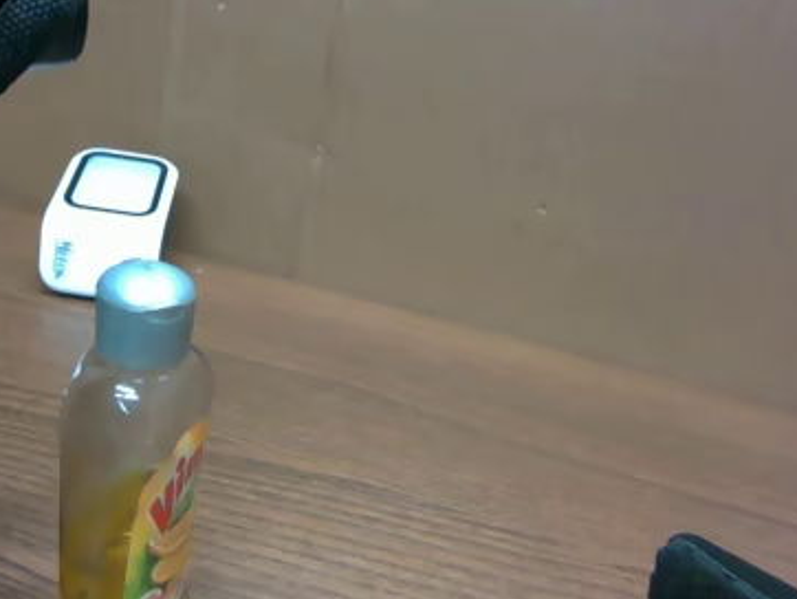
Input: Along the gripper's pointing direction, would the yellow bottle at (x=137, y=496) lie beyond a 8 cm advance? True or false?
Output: True
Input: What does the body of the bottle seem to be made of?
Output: Clear plastic.
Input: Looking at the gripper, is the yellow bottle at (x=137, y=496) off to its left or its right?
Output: left
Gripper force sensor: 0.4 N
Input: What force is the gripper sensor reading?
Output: 0.4 N.
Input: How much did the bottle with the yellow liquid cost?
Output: Can't tell from the photo.
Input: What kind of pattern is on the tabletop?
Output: Wood grain lines.
